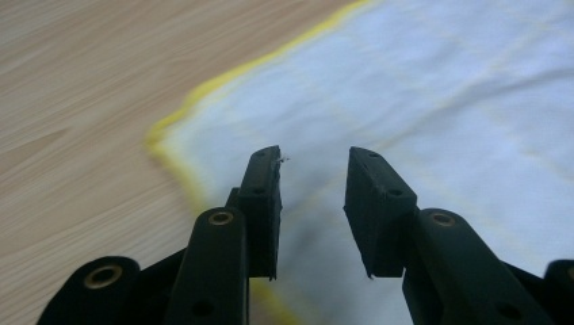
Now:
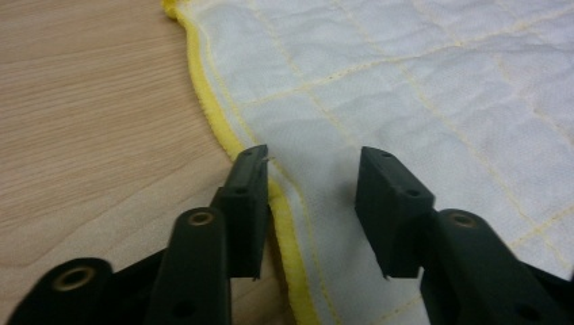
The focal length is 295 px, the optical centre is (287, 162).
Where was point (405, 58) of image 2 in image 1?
[411, 162]
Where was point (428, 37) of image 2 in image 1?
[430, 127]
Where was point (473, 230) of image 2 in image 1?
on the gripper
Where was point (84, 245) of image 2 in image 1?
out of view
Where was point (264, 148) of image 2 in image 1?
on the gripper
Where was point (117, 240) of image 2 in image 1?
out of view
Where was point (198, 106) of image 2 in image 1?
hidden
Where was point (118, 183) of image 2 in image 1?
out of view
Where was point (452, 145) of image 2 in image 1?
hidden
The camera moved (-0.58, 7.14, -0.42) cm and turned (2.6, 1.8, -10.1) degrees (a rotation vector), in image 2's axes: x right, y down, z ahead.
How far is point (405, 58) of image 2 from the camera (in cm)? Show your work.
Match in image 1: (411, 162)
Lens distortion: small
Corrected for the turn = (411, 162) rotated by (-2.6, -1.8, 10.1) degrees = (398, 196)
Parallax in y = 196 - 58 = 138 px
Pixels from centre = 196 - 162 = 34 px
Depth = (focal length * move down - pixels from centre * move ahead) / parallax = (295 * 7.14 - 34 * (-0.42)) / 138 = (2106.3 - (-14.28)) / 138 = 2120.58 / 138 = 15.4 cm
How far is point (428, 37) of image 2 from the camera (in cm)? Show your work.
Match in image 1: (430, 127)
Lens distortion: small
Corrected for the turn = (430, 127) rotated by (-2.6, -1.8, 10.1) degrees = (421, 165)
Parallax in y = 165 - 37 = 128 px
Pixels from centre = 165 - 162 = 3 px
Depth = (focal length * move down - pixels from centre * move ahead) / parallax = (295 * 7.14 - 3 * (-0.42)) / 128 = (2106.3 - (-1.26)) / 128 = 2107.56 / 128 = 16.5 cm
